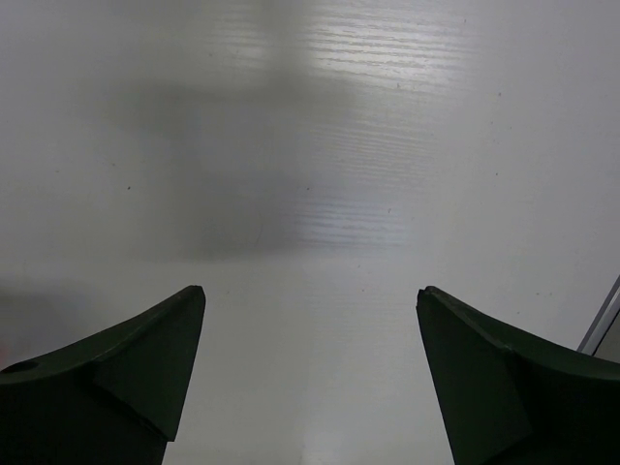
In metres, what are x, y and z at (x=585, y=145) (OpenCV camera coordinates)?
(0.158, -0.054, 0.222)

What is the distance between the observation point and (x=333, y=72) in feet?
0.631

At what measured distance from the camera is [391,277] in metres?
0.257

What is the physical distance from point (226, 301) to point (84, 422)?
18.5 centimetres

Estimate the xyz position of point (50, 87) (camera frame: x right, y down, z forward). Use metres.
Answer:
(-0.131, -0.074, 0.186)

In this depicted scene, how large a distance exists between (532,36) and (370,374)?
9.70 inches

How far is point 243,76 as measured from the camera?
190 mm

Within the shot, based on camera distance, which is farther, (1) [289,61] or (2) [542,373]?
(1) [289,61]

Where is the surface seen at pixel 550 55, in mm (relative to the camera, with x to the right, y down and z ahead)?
(122, -94, 196)

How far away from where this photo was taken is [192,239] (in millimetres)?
232

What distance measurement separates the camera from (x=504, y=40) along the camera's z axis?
19.1 cm

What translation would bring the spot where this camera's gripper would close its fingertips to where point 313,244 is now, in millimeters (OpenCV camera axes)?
(0, -17, 91)

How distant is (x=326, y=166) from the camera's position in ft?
0.708

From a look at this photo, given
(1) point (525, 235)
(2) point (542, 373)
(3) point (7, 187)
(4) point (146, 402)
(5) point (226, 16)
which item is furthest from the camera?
(1) point (525, 235)

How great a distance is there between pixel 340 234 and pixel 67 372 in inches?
7.13

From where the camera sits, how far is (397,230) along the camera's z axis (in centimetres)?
23.9

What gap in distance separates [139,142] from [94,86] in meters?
0.032

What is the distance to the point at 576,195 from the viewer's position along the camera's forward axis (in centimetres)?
23.7

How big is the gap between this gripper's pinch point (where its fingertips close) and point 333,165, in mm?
92

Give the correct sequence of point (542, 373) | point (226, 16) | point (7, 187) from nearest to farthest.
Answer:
point (542, 373) → point (226, 16) → point (7, 187)

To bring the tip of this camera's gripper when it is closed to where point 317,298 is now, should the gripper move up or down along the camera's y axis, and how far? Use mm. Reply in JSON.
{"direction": "down", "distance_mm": 20}

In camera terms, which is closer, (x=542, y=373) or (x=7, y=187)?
(x=542, y=373)

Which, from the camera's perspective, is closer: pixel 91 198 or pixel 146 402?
pixel 146 402

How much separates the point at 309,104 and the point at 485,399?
6.27 inches

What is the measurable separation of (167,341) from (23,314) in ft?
0.670

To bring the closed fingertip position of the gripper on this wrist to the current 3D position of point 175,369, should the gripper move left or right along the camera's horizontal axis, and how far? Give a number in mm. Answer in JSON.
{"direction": "left", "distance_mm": 41}

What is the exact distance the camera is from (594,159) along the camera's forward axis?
0.742 ft
